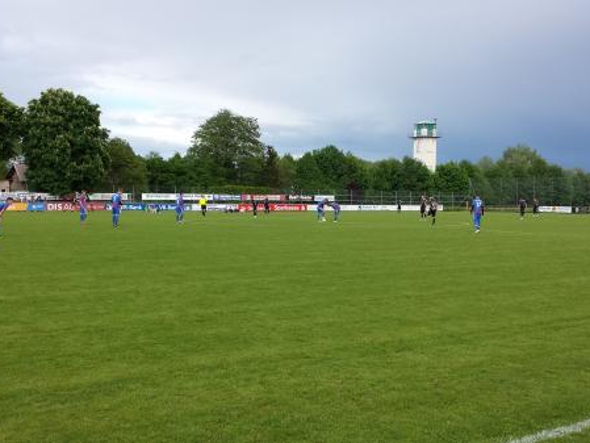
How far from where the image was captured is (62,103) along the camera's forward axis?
6262cm

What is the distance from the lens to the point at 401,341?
7.28 meters

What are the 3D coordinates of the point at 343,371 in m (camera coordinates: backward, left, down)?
(-6.04, -0.49, 1.50)

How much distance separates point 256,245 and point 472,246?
7.47 m

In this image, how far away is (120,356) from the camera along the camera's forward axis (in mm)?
6420

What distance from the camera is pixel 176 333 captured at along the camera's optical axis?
7.51 metres

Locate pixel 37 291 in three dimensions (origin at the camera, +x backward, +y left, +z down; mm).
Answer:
(-10364, 4428, 1198)

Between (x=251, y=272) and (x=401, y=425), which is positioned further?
(x=251, y=272)

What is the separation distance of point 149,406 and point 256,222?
109ft

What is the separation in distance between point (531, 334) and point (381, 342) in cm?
208

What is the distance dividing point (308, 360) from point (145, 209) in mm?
59565

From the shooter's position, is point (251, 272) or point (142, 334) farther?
point (251, 272)

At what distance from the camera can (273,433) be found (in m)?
4.52

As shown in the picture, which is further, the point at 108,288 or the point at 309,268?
the point at 309,268

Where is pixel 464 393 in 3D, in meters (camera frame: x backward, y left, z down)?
(-5.45, -1.53, 1.56)

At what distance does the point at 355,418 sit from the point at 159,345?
2.92 metres

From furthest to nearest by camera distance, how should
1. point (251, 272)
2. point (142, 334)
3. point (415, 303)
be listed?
point (251, 272) → point (415, 303) → point (142, 334)

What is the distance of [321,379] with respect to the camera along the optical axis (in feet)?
19.0

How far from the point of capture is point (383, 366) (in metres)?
6.25

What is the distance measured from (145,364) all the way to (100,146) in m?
61.0

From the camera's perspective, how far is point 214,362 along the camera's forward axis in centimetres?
628

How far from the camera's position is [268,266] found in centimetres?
1426

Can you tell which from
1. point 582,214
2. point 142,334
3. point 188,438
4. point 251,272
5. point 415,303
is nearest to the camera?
point 188,438
